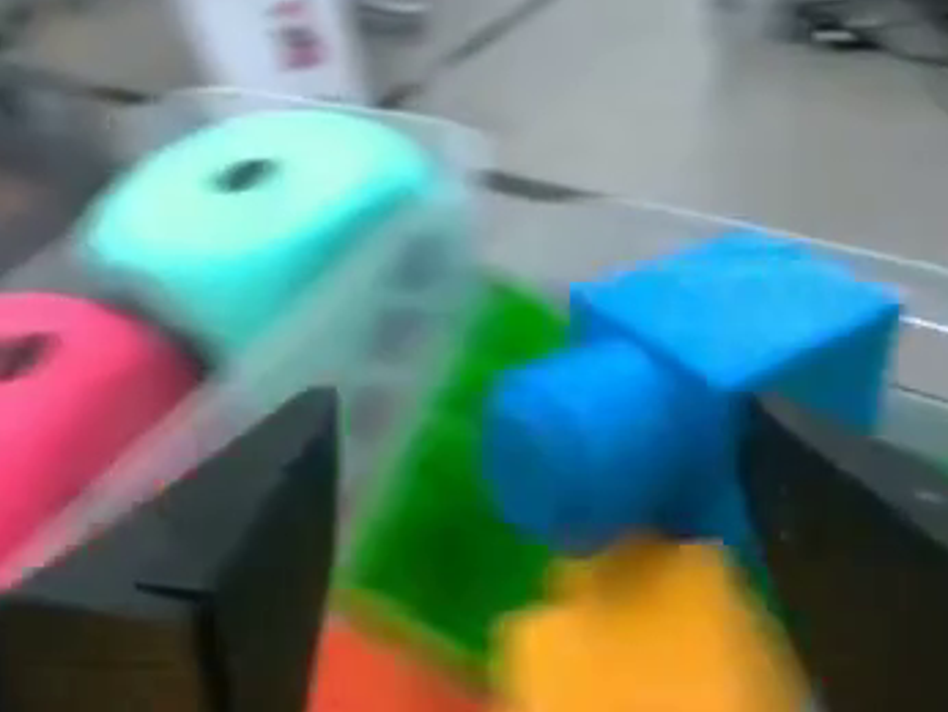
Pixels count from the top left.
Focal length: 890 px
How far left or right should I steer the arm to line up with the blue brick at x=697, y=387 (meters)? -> 0.019m to the right.
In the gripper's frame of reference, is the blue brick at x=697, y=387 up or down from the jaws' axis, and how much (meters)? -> The blue brick at x=697, y=387 is 0.002m up.
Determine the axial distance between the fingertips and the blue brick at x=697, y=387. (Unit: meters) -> Still 0.007m.
